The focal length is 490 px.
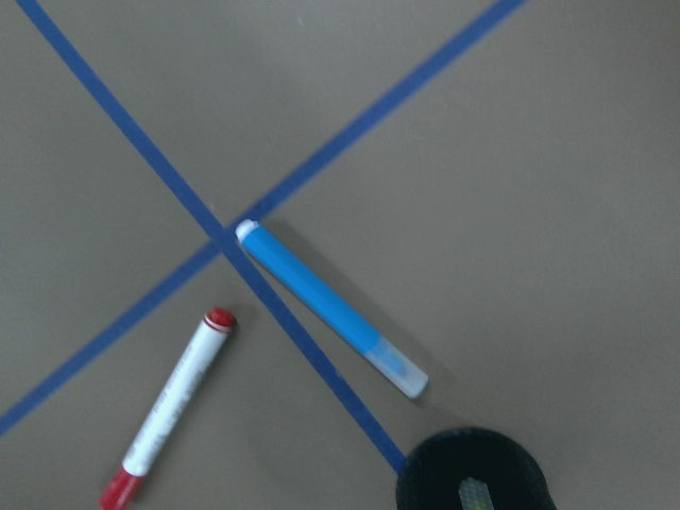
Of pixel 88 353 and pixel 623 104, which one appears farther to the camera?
pixel 88 353

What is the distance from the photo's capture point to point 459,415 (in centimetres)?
27.1

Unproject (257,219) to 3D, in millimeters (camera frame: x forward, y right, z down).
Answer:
(278, -47, -19)

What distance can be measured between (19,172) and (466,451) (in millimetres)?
307

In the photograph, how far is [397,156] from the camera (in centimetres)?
26.5

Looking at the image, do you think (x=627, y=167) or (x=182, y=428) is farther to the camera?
(x=182, y=428)

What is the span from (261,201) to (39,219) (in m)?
0.140

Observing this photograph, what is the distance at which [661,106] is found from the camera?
24.4 cm

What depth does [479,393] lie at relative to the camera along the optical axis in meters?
0.269

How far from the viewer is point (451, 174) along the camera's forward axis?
0.261 metres

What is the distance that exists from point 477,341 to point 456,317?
0.017 metres

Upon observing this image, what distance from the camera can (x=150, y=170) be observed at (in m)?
0.285

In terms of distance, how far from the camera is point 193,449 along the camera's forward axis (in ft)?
0.971

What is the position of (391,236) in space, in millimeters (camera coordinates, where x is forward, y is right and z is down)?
(269, 28, -9)

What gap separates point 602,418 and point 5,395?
35.7 centimetres

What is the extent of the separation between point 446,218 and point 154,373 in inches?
7.67

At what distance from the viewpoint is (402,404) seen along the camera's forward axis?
27.6 cm

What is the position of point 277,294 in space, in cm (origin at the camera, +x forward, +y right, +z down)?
(28.1, -3.6, 2.4)

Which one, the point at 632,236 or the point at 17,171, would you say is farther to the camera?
the point at 17,171

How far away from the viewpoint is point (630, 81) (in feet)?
0.805

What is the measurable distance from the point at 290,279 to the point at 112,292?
114mm
